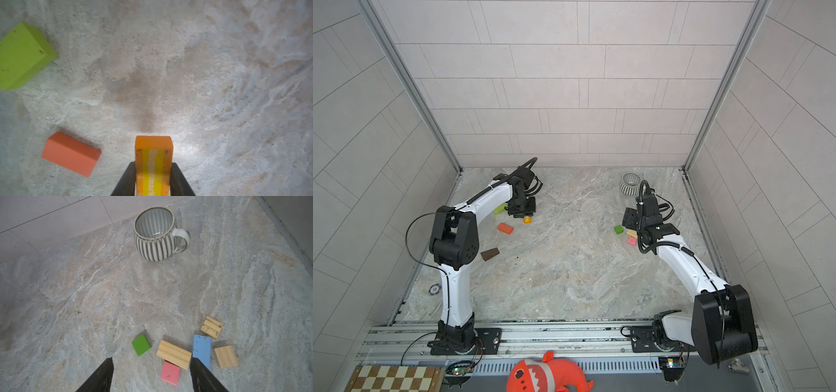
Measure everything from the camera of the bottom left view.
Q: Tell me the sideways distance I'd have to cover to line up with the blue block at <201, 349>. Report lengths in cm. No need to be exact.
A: right by 10cm
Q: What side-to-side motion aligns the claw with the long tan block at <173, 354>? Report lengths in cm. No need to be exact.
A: right by 5cm
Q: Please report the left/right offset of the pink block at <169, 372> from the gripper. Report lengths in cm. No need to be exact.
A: right by 4cm
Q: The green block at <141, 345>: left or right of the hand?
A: left
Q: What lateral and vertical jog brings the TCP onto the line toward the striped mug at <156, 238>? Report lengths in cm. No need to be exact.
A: right by 1cm / up by 9cm
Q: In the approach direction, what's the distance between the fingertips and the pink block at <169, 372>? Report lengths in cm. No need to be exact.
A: around 6cm
